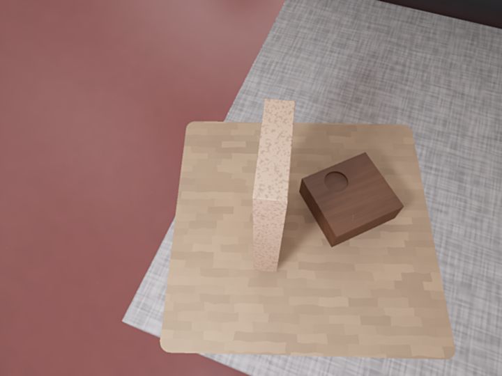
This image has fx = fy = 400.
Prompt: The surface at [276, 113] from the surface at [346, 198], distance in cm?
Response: 21 cm

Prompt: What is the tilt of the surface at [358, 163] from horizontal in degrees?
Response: 0 degrees

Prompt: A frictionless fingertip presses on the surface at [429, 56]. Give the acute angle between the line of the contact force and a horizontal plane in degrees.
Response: 90 degrees

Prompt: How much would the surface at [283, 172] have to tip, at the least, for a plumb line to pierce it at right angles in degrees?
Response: 0 degrees

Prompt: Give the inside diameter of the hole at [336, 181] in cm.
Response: 3 cm

